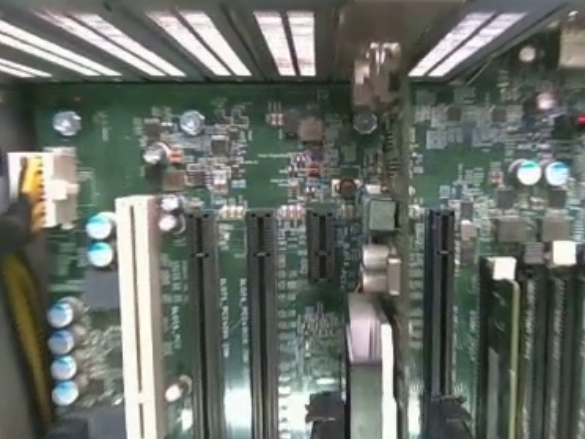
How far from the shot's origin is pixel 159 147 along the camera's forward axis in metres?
0.212

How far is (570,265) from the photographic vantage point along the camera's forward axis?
0.679 feet

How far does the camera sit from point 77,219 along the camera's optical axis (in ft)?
0.713

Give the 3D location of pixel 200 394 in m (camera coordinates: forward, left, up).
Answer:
(0.219, 0.032, -0.061)

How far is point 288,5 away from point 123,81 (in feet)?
0.366

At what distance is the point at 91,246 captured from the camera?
21.4 cm

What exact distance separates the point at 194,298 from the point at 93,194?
49 mm

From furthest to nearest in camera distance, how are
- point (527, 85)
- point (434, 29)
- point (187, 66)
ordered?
point (527, 85), point (187, 66), point (434, 29)

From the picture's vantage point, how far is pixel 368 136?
21.3 cm

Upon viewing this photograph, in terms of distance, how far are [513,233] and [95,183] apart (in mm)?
144

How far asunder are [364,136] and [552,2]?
0.107 meters

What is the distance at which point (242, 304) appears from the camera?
0.218 meters

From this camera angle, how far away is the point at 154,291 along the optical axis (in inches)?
8.38

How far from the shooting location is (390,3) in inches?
4.31

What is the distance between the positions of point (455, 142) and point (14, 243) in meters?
0.139

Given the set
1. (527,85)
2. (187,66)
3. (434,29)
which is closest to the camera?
(434,29)

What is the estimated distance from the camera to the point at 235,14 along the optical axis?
121mm

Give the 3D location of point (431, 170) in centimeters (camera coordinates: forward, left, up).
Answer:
(21.2, -4.8, 1.7)

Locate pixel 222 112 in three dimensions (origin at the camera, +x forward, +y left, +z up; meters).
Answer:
(0.214, 0.023, 0.036)

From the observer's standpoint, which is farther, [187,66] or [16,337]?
[16,337]

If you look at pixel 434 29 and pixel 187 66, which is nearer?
pixel 434 29

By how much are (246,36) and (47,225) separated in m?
0.096
